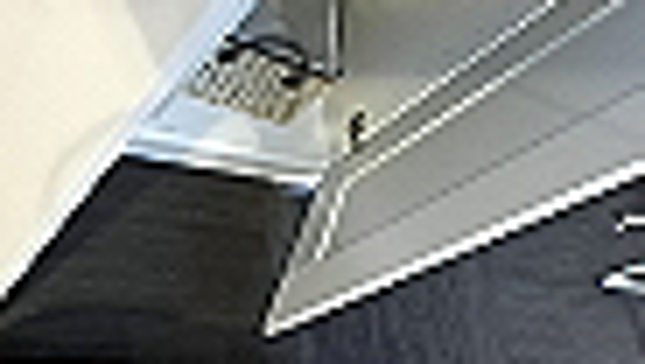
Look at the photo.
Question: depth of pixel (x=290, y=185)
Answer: Pixel (x=290, y=185) sits about 1.298 metres away.

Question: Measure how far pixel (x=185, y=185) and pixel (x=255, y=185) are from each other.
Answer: Just about 0.153 metres.

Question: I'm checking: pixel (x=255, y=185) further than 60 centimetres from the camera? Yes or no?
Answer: Yes

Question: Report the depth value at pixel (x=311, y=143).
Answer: Depth: 1.251 metres.

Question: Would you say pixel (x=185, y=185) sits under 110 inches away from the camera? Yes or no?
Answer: Yes

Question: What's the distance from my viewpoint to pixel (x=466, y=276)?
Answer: I'd estimate 1.506 metres.

